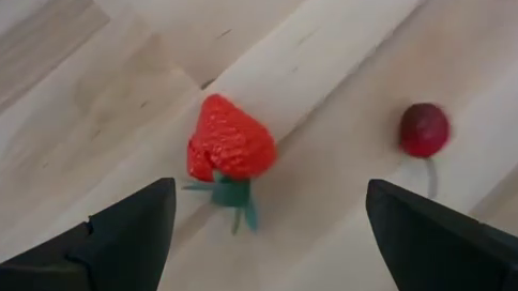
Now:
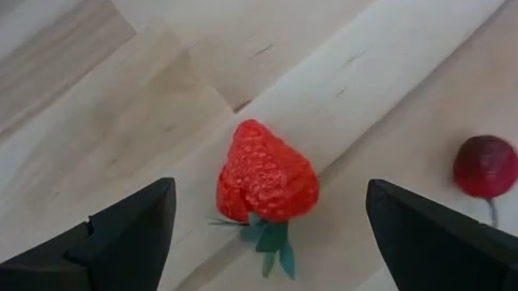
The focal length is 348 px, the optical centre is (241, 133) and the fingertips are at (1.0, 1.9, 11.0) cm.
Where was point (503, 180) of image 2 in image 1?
[438, 141]
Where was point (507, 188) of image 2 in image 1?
[442, 148]
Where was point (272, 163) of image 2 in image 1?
[232, 127]
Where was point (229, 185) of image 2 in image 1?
[196, 148]
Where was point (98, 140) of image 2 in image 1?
[81, 116]
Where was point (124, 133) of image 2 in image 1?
[104, 109]
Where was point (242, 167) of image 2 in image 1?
[207, 132]
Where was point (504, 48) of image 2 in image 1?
[438, 27]
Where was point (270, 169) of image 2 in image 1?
[231, 133]
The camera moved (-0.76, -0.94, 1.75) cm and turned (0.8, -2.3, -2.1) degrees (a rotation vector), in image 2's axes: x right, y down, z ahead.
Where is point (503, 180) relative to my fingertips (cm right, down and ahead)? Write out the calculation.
In image 1: (438, 141)
Lens distortion: small
Without the rotation = (438, 141) rotated by (-0.8, 2.3, 2.1) degrees = (456, 154)
Parallax in x = 456 - 503 = -47 px
Pixels from centre = 456 - 241 = 215 px
Depth = (focal length * move right - pixels from centre * move ahead) / parallax = (348 * (-0.76) - 215 * 1.75) / (-47) = (-264.48 - 376.25) / (-47) = -640.73 / (-47) = 13.6 cm
Right of the camera: about 10.4 cm
Down from the camera: about 1.9 cm
From the fingertips = (right, down, depth) - fingertips = (10.4, 1.9, 13.6) - (1.0, 1.9, 11.0) = (9.4, 0.0, 2.6) cm
Would the fingertips close on that exact spot? no
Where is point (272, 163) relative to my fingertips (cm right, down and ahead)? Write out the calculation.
In image 1: (232, 127)
Lens distortion: small
Without the rotation = (232, 127) rotated by (-0.8, 2.3, 2.1) degrees = (246, 132)
Parallax in y = 132 - 163 = -31 px
Pixels from centre = 132 - 133 = -1 px
Depth = (focal length * move down - pixels from centre * move ahead) / parallax = (348 * (-0.94) - (-1) * 1.75) / (-31) = (-327.12 - (-1.75)) / (-31) = -325.37 / (-31) = 10.5 cm
Right of the camera = (x - centre x) * depth / focal length = (272 - 241) * 10.5 / 348 = 0.9 cm
Down from the camera = (y - centre y) * depth / focal length = (163 - 133) * 10.5 / 348 = 0.9 cm
From the fingertips = (right, down, depth) - fingertips = (0.9, 0.9, 10.5) - (1.0, 1.9, 11.0) = (-0.1, -1.0, -0.5) cm
Would the fingertips close on that exact spot? maybe
